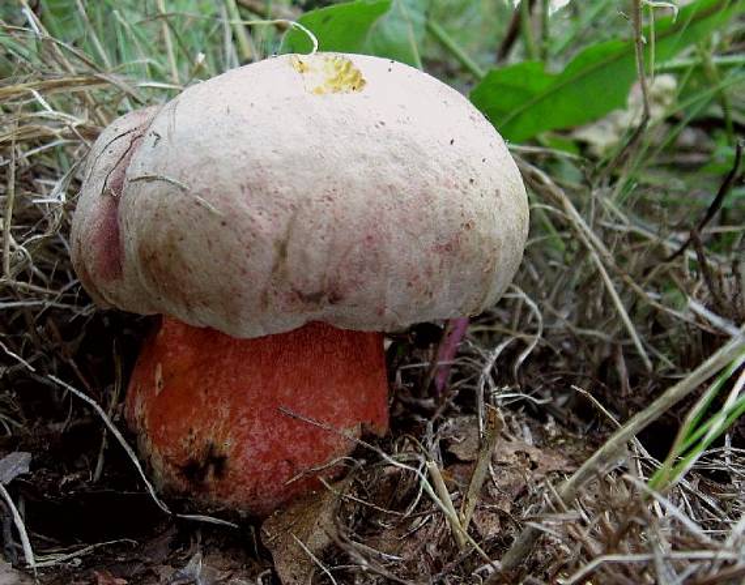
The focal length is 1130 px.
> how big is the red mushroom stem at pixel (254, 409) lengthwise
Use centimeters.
7 centimeters.
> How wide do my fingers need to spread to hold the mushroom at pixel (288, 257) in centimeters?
12 centimeters.
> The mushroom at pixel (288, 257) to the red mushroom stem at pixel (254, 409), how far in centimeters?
6 centimeters.
